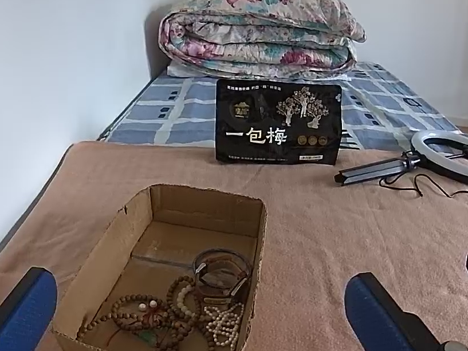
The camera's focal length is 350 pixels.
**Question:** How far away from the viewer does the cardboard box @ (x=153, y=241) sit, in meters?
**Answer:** The depth is 0.465 m.

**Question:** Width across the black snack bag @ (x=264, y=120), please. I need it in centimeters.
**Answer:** Looks like 14.8 cm.

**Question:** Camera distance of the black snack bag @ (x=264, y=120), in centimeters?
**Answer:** Depth: 62.7 cm.

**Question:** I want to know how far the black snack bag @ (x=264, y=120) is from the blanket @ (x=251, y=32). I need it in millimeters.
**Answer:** Straight line: 677 mm.

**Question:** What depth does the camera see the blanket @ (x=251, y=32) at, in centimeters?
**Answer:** 116.8 cm, roughly.

